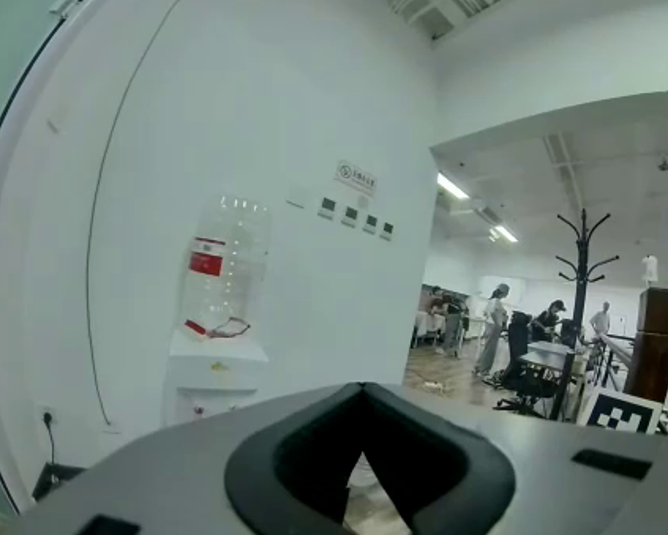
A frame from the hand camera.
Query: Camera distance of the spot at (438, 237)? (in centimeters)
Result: 420.3 centimeters
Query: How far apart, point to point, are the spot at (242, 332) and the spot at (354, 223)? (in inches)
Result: 29.0 inches
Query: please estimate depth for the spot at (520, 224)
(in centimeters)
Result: 436.5 centimeters
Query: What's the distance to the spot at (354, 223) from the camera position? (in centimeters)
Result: 120.3 centimeters
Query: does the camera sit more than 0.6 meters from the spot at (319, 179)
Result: Yep
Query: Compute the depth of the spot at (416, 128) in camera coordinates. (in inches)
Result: 56.6 inches
